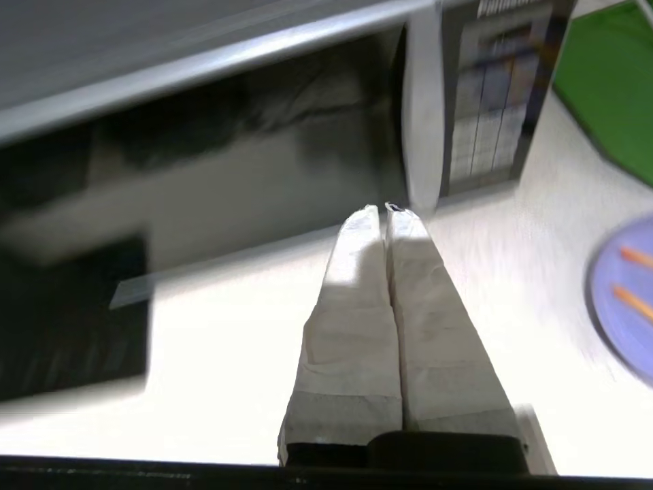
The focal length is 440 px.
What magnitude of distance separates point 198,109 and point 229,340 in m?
0.274

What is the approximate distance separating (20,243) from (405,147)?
1.138ft

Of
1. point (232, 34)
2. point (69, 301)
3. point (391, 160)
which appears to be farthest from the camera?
point (69, 301)

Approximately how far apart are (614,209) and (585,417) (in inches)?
8.94

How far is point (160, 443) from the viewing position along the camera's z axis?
0.455 metres

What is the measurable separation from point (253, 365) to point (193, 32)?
32.8cm

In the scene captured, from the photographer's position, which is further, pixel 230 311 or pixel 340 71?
pixel 230 311

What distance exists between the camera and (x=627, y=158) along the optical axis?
0.486 metres

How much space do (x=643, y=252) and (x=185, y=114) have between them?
460 millimetres

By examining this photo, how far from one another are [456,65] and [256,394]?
36.2 cm

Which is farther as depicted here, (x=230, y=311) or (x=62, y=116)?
(x=230, y=311)

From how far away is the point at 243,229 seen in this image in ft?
1.479

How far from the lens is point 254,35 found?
27.3 cm

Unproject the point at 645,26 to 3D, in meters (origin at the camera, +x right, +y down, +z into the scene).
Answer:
(0.424, -0.291, 0.564)

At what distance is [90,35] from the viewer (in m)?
0.304

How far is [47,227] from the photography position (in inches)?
14.94

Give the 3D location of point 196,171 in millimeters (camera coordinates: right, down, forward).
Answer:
(-107, -60, 361)

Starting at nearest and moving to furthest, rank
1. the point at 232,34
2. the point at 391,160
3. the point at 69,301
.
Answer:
the point at 232,34 → the point at 391,160 → the point at 69,301

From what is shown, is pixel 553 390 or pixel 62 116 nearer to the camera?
pixel 62 116

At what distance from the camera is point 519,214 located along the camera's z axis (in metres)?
0.490

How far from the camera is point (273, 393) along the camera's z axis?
0.456m

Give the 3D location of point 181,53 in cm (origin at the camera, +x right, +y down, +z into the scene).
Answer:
(-9.1, -12.1, 27.7)

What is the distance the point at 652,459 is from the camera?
369 millimetres
